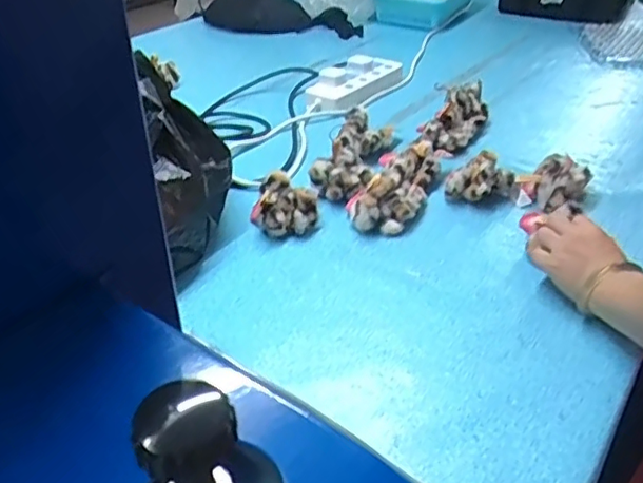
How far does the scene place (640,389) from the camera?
752 mm

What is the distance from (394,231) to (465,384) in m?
0.252

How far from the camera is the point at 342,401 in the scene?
550 mm

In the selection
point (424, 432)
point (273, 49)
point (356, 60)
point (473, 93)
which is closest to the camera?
point (424, 432)

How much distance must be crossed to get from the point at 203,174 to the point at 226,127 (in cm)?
40.1

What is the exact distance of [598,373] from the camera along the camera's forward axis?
0.557 meters

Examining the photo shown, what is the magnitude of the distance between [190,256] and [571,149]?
2.186 feet

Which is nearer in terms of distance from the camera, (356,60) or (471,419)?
(471,419)

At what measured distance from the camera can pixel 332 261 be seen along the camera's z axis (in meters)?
0.733

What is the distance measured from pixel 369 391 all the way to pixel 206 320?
193mm

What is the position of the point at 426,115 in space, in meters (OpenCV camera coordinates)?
(0.196, -0.236, 1.153)

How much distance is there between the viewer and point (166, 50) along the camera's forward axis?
5.949ft

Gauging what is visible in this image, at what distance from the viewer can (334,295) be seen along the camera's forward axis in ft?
2.222

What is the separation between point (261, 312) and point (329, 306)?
7.3cm

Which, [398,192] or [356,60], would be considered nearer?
[398,192]

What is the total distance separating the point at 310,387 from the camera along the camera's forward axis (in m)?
0.563

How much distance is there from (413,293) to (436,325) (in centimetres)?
5.1

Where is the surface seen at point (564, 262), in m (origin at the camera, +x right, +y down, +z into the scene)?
(0.253, 0.021, 0.642)

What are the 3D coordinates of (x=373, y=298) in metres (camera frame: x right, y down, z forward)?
(0.057, 0.062, 0.669)

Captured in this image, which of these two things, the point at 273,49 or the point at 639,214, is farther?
the point at 273,49

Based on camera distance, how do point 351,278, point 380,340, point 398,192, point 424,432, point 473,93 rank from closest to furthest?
1. point 424,432
2. point 380,340
3. point 351,278
4. point 398,192
5. point 473,93

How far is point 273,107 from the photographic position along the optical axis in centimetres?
115.9

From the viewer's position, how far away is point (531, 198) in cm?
81.1
